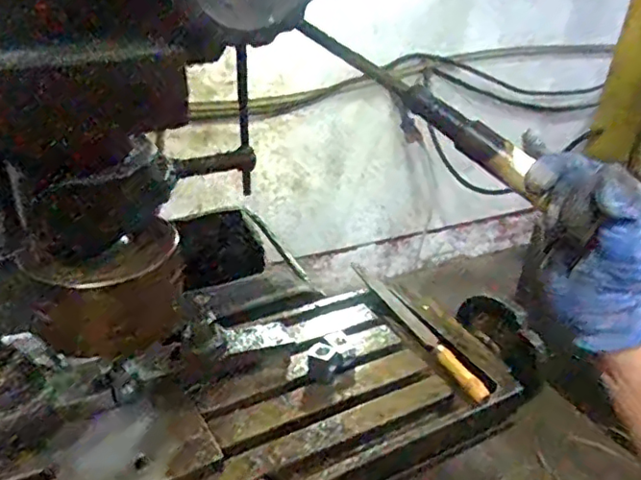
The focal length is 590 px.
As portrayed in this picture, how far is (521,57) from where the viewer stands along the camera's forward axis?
2.291 metres

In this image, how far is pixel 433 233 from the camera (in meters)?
2.469

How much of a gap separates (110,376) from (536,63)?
2210 millimetres

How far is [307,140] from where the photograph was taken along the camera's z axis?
1999 mm

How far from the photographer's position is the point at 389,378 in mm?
654

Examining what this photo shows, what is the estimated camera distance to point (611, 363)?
38.8 centimetres

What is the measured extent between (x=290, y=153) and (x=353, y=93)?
0.961ft

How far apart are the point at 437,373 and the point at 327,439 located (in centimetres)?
16.5

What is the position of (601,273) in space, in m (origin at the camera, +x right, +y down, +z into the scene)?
(0.167, 0.020, 0.350)

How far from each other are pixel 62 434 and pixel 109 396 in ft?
0.165

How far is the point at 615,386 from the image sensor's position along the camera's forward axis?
1.283 feet

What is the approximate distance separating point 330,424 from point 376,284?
0.243m

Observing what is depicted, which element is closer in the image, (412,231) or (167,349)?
(167,349)

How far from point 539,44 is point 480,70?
23.4 cm

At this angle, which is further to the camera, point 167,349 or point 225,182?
point 225,182

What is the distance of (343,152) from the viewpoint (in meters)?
2.111

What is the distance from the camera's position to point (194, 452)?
52.7cm

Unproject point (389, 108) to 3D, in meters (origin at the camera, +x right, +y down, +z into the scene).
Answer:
(0.246, -0.465, 2.109)

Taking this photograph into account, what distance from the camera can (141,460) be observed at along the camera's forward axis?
0.519 metres

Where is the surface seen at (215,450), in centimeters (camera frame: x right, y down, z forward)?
(-9.4, 18.9, 53.2)

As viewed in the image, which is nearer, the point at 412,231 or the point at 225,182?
the point at 225,182

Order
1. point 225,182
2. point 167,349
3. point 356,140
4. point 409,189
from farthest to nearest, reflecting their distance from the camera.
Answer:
point 409,189 → point 356,140 → point 225,182 → point 167,349

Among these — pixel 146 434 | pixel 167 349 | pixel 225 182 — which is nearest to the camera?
pixel 146 434
